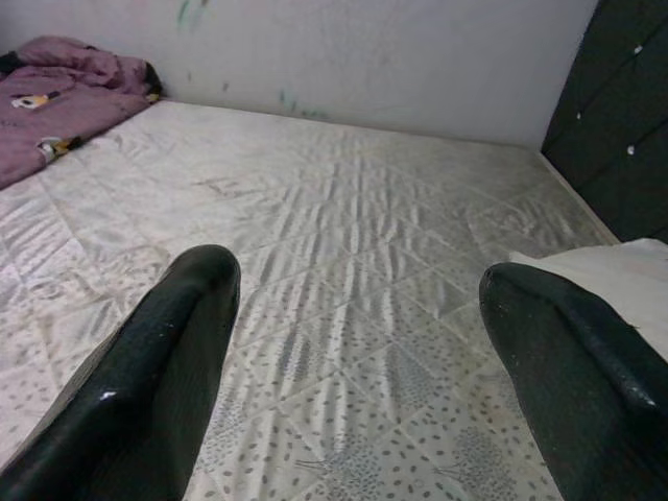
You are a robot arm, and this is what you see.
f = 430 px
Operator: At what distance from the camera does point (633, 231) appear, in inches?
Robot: Depth: 34.7in.
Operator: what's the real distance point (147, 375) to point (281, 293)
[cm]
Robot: ~61.0cm
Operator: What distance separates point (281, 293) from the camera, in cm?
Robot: I'd say 66.3cm.
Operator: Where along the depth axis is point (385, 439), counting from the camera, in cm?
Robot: 47.8cm from the camera.
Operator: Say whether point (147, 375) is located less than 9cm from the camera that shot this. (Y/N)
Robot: Y.
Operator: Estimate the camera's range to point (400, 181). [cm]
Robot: Maybe 106.6cm.
